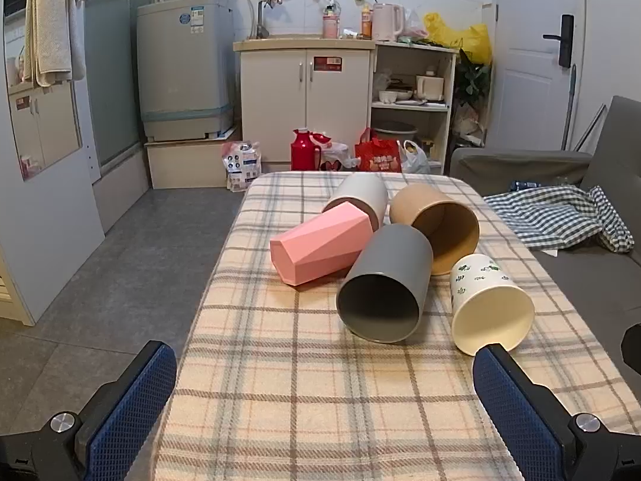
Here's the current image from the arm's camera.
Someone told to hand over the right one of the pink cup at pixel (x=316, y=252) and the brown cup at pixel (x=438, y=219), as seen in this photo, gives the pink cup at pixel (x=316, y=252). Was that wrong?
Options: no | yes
yes
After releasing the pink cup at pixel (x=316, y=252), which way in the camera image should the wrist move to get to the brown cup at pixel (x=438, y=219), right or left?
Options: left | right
right
